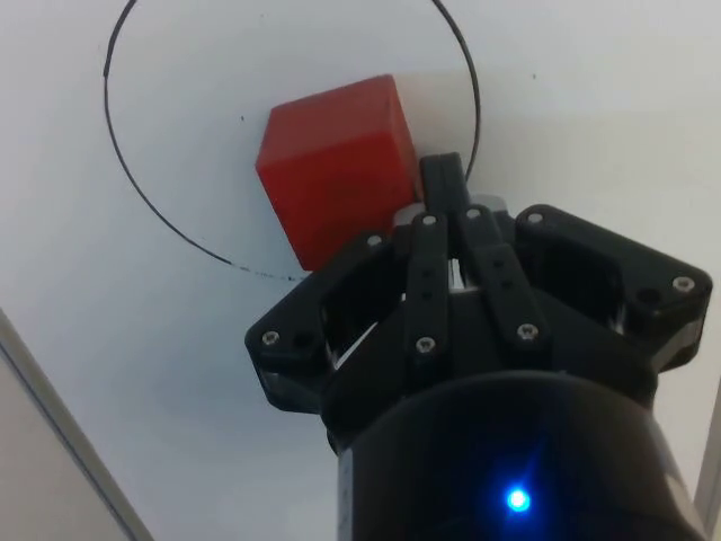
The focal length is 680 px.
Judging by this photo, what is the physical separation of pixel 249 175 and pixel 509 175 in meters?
0.110

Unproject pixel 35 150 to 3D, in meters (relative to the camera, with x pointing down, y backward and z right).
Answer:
(-0.056, -0.290, -0.137)

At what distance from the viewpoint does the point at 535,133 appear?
0.276 meters

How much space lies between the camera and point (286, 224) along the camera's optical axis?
24.2 cm

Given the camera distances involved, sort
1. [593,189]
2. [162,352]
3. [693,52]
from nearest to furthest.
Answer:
[693,52]
[593,189]
[162,352]

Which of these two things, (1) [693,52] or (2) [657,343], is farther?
(1) [693,52]

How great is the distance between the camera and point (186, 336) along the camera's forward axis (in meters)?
0.355

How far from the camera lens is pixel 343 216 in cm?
23.7

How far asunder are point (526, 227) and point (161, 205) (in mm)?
177

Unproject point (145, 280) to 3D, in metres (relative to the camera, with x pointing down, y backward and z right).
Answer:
(-0.001, -0.332, -0.105)

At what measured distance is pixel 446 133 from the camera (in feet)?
0.909

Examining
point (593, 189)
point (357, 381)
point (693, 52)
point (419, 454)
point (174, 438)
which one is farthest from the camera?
point (174, 438)

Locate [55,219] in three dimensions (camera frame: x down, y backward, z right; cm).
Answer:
(-2.9, -31.2, -13.8)

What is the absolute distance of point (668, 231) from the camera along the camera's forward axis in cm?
30.2

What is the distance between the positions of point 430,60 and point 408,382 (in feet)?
0.521

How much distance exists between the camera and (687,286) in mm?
162

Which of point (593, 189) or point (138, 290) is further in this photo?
point (138, 290)

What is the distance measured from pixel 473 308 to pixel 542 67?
5.54 inches

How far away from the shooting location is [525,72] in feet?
0.856

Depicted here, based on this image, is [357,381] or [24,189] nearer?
[357,381]

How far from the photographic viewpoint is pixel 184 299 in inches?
13.34

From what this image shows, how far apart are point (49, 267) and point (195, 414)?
11.8cm

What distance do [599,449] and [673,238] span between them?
22.2cm
